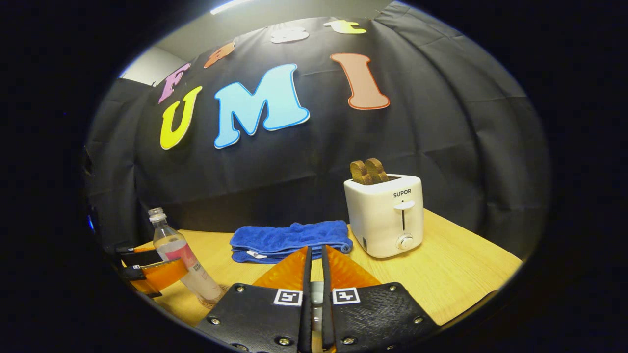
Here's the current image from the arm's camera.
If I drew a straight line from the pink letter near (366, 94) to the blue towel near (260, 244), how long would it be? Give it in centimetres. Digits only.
63.1
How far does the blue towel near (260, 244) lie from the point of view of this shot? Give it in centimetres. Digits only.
37.5
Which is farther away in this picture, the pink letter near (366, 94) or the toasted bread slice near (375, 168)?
pink letter
